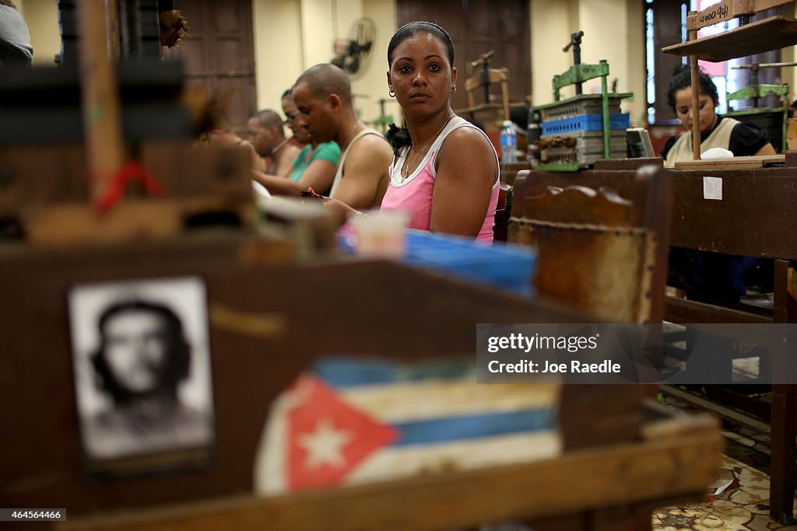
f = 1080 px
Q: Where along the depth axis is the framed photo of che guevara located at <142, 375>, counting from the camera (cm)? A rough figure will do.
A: Estimated at 103 centimeters.
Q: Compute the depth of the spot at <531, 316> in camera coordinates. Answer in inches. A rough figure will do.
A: That's 43 inches.
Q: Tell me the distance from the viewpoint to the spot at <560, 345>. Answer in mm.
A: It's roughly 1157 millimeters from the lens.
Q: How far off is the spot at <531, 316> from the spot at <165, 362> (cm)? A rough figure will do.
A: 37 centimeters
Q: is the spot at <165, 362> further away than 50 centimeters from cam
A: Yes.
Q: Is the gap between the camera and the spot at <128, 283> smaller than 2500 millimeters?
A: Yes.
